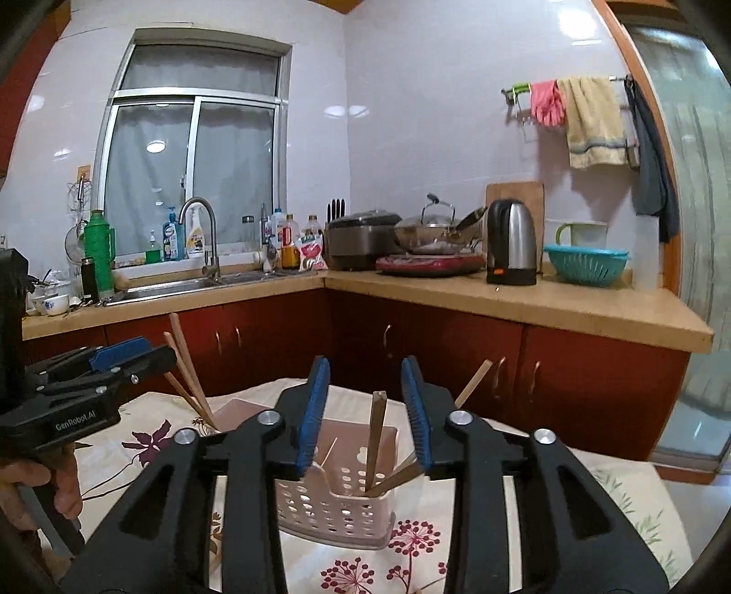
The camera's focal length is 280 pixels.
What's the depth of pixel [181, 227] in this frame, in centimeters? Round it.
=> approx. 115 cm
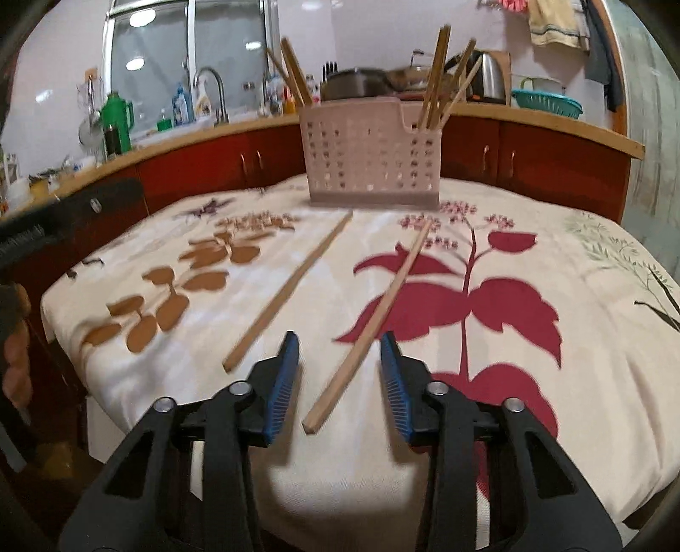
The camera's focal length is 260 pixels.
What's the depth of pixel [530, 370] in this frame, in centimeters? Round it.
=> approx. 11 cm
